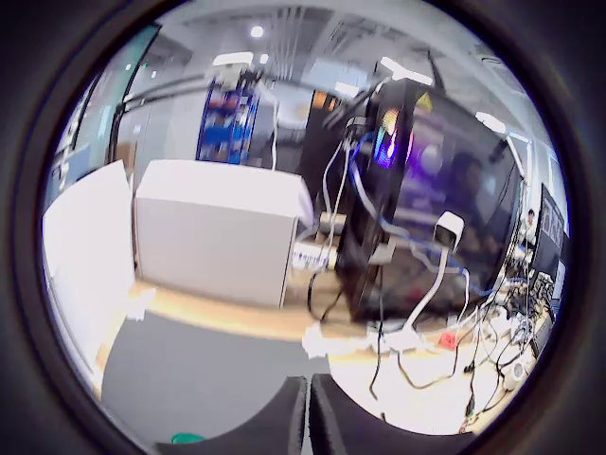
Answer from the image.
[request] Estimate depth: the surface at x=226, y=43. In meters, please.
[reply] roughly 2.92 meters
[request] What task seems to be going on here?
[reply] No clear task can be seen, as the gripper is just over a mostly empty grey surface.
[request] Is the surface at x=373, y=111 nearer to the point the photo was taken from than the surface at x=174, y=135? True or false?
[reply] true
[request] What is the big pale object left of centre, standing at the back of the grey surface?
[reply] It is a white box.
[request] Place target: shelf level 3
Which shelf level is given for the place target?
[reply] Level 3
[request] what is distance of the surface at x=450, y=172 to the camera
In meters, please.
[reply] roughly 0.42 meters
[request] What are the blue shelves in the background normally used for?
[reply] They are normally used for storing things.
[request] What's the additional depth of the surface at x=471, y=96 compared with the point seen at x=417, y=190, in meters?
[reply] roughly 1.96 meters
